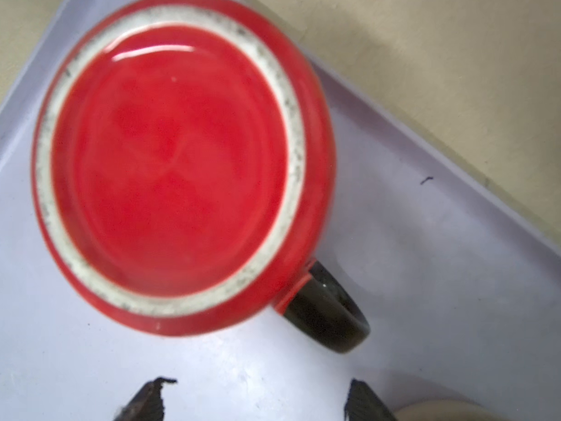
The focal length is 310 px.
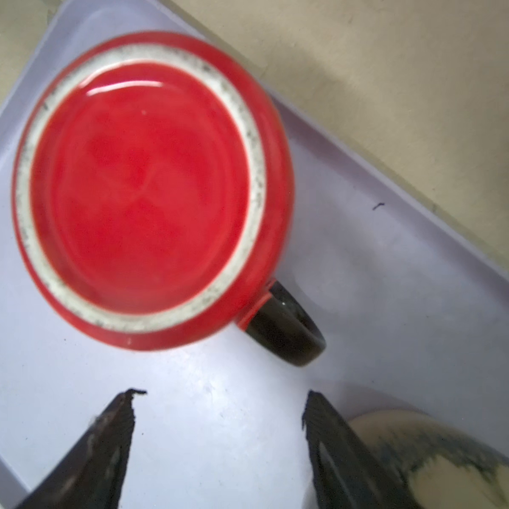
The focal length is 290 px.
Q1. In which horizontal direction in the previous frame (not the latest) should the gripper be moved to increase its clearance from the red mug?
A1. right

